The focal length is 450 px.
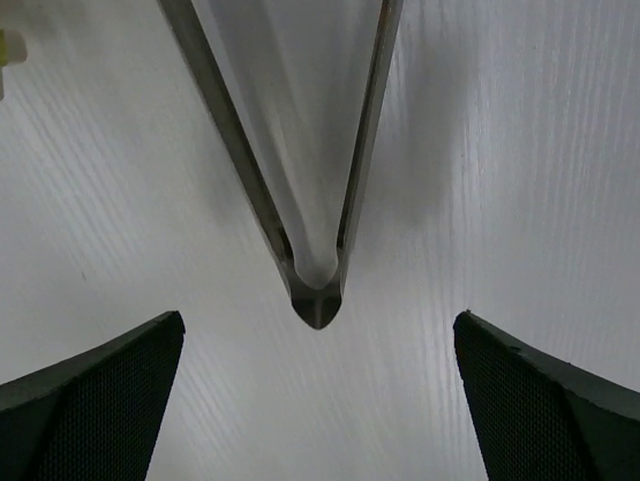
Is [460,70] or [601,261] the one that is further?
[601,261]

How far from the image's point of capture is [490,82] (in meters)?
0.15

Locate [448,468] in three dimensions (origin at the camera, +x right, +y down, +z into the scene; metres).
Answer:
(0.074, 0.132, 0.255)

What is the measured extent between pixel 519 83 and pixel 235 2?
3.65 inches

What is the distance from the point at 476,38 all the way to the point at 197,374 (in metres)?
0.19

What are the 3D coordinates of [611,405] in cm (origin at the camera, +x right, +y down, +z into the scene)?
(4.9, 2.8, 7.4)

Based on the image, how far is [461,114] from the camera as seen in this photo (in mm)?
152

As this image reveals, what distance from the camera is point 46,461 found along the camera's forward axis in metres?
0.07

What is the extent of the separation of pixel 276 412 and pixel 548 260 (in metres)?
0.15

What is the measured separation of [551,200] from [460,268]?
0.140 feet

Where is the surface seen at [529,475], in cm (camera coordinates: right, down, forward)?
(4.4, 5.0, 9.2)

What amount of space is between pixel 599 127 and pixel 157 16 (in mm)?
149

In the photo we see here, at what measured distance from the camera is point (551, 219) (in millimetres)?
171

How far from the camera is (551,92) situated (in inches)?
5.80

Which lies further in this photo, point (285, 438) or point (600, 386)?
point (285, 438)

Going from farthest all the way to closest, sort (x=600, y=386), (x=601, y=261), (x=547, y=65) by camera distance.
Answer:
(x=601, y=261) > (x=547, y=65) > (x=600, y=386)

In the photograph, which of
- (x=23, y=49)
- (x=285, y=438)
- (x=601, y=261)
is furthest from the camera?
(x=285, y=438)

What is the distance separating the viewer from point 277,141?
0.522 ft

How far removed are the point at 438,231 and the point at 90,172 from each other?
0.13 m

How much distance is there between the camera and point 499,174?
0.16m

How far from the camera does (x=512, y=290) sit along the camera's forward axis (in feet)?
0.62

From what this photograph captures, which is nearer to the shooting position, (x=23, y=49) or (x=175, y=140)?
(x=23, y=49)

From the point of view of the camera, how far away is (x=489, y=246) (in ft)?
0.58
